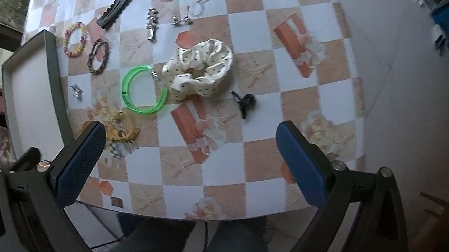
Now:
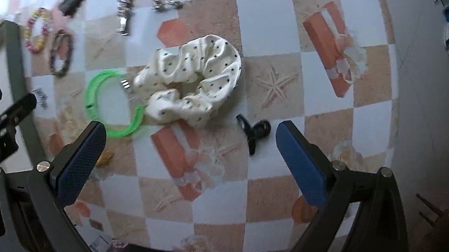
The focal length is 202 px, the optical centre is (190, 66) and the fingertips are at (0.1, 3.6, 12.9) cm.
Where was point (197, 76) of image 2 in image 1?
[204, 65]
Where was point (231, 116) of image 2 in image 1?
[227, 93]
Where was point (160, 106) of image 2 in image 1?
[181, 81]
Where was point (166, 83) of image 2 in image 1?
[184, 69]
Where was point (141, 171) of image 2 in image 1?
[162, 142]
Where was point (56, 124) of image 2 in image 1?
[91, 112]
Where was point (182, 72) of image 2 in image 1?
[194, 61]
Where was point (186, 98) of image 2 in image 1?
[197, 79]
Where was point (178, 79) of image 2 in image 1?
[192, 66]
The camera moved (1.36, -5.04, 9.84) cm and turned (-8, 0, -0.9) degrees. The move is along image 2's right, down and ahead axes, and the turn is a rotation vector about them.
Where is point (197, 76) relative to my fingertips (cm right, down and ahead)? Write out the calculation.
Same point in image 1: (204, 65)
Lens distortion: small
Without the rotation = (204, 65) rotated by (8, 0, 0.9) degrees = (204, 37)
Shift in y = 37 − 76 = -39 px
Pixels from centre = 37 − 66 = -29 px
Depth = (focal length × move down − pixels from centre × move ahead) ÷ shift = (202 × (-5.04) − (-29) × 9.84) ÷ (-39) = (-1018.08 − (-285.36)) ÷ (-39) = -732.72 ÷ (-39) = 18.8 cm
Right of the camera = (x − centre x) × depth ÷ focal length = (197 − 190) × 18.8 ÷ 202 = 0.7 cm
Down from the camera = (y − centre y) × depth ÷ focal length = (76 − 66) × 18.8 ÷ 202 = 0.9 cm
From the fingertips = (right, down, depth) − fingertips = (0.7, 0.9, 18.8) − (0.1, 3.6, 12.9) = (0.6, -2.7, 5.9) cm
Between the fingers? no
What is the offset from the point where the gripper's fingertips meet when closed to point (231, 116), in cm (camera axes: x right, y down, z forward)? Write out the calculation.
Same point in image 1: (227, 93)
Lens distortion: small
Without the rotation = (227, 93) rotated by (8, 0, 0.9) degrees = (226, 65)
Shift in y = 65 − 116 = -51 px
Pixels from centre = 65 − 66 = -1 px
Depth = (focal length × move down − pixels from centre × move ahead) ÷ shift = (202 × (-5.04) − (-1) × 9.84) ÷ (-51) = (-1018.08 − (-9.84)) ÷ (-51) = -1008.24 ÷ (-51) = 19.8 cm
Right of the camera ≈ 4.2 cm
Down from the camera ≈ 5.1 cm
From the fingertips = (right, down, depth) − fingertips = (4.2, 5.1, 19.8) − (0.1, 3.6, 12.9) = (4.1, 1.5, 6.9) cm
Between the fingers? no
